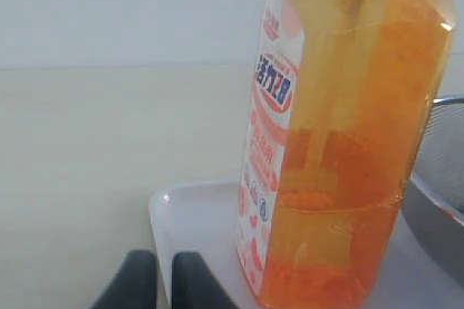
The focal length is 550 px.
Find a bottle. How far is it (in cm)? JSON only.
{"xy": [359, 20], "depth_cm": 24.9}
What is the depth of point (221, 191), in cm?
46.2
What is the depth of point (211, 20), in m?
0.669
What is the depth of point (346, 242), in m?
0.318
